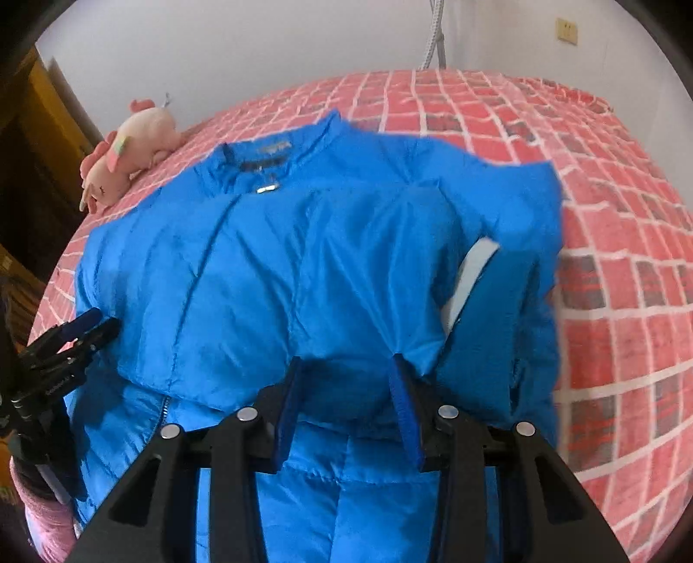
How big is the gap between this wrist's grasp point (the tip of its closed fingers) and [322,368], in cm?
1.9

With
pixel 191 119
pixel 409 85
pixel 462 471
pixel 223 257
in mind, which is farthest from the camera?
pixel 191 119

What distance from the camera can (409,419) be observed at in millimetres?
80

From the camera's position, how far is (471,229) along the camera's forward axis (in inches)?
4.88

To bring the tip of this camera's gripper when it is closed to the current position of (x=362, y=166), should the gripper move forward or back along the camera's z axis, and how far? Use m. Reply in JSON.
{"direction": "forward", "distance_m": 0.073}

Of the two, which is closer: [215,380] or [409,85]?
[215,380]

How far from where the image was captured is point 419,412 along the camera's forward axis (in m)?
0.08

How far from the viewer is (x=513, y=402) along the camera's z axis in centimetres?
9.3

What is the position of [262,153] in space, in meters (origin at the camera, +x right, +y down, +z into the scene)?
(-0.098, -0.165, 0.269)

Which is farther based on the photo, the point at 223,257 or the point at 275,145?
the point at 275,145

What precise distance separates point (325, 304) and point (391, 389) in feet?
0.15

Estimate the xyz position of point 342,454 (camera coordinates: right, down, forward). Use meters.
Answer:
(-0.002, 0.074, 0.108)

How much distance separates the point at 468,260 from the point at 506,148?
202 millimetres

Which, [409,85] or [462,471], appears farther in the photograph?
[409,85]

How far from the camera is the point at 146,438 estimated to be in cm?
12.3

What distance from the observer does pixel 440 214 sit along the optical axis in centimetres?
11.7

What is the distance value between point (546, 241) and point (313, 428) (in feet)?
0.48

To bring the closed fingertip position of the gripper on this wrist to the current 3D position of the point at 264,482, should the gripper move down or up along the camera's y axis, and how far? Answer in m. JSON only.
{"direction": "down", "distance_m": 0.053}

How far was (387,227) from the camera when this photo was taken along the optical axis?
12.3cm

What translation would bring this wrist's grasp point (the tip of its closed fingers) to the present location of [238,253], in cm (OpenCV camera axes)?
(-6.3, -6.0, 1.3)

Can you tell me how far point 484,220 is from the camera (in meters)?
0.13

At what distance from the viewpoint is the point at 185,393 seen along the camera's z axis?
0.12 m

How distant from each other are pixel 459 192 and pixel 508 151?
144 millimetres

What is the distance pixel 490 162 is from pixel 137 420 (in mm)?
365

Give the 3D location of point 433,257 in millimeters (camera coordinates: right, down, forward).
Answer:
(36, -16, 107)

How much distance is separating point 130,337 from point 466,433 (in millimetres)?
203

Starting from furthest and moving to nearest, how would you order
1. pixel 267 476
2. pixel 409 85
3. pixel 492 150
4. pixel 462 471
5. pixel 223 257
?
pixel 409 85 → pixel 492 150 → pixel 223 257 → pixel 267 476 → pixel 462 471
